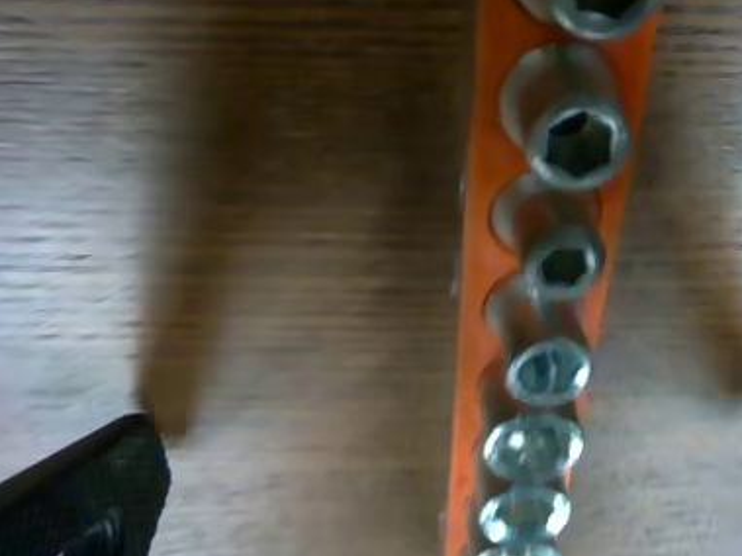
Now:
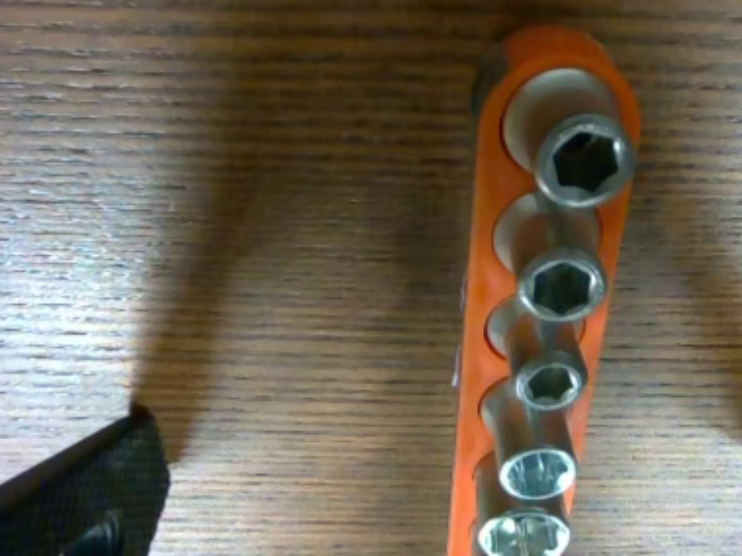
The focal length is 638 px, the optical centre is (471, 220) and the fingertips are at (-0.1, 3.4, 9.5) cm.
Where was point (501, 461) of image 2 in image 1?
[509, 360]
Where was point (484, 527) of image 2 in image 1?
[489, 438]
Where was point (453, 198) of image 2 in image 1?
[451, 71]
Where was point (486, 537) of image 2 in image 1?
[491, 450]
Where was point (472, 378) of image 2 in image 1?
[474, 280]
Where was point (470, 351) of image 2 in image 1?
[472, 248]
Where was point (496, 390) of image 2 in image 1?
[501, 287]
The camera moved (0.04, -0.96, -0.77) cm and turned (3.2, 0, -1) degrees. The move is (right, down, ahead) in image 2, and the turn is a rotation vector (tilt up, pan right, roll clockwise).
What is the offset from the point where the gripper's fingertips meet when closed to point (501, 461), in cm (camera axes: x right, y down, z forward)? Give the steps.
In image 1: (509, 360)
Lens distortion: small
Without the rotation = (509, 360) rotated by (-3.2, 0, 1) degrees = (507, 399)
Disparity in y = 399 − 461 = -62 px
Pixels from centre = 399 − 220 = 179 px
Depth = (focal length × move down − pixels from centre × move ahead) ÷ disparity = (638 × (-0.96) − 179 × (-0.77)) ÷ (-62) = (-612.48 − (-137.83)) ÷ (-62) = -474.65 ÷ (-62) = 7.7 cm
Right of the camera = (x − centre x) × depth ÷ focal length = (501 − 471) × 7.7 ÷ 638 = 0.4 cm
Down from the camera = (y − centre y) × depth ÷ focal length = (461 − 220) × 7.7 ÷ 638 = 2.9 cm
Offset = (right, down, depth) − fingertips = (0.4, 2.9, 7.7) − (-0.1, 3.4, 9.5) = (0.5, -0.5, -1.8) cm
Would closing now pinch that exact spot? maybe
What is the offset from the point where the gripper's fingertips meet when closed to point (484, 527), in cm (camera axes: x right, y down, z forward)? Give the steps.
In image 1: (489, 438)
Lens distortion: small
Without the rotation = (489, 438) rotated by (-3.2, 0, 1) degrees = (485, 479)
Disparity in y = 479 − 527 = -48 px
Pixels from centre = 479 − 220 = 259 px
Depth = (focal length × move down − pixels from centre × move ahead) ÷ disparity = (638 × (-0.96) − 259 × (-0.77)) ÷ (-48) = (-612.48 − (-199.43)) ÷ (-48) = -413.05 ÷ (-48) = 8.6 cm
Right of the camera = (x − centre x) × depth ÷ focal length = (484 − 471) × 8.6 ÷ 638 = 0.2 cm
Down from the camera = (y − centre y) × depth ÷ focal length = (527 − 220) × 8.6 ÷ 638 = 4.1 cm
Offset = (right, down, depth) − fingertips = (0.2, 4.1, 8.6) − (-0.1, 3.4, 9.5) = (0.3, 0.7, -0.9) cm
Would closing now pinch that exact spot? yes
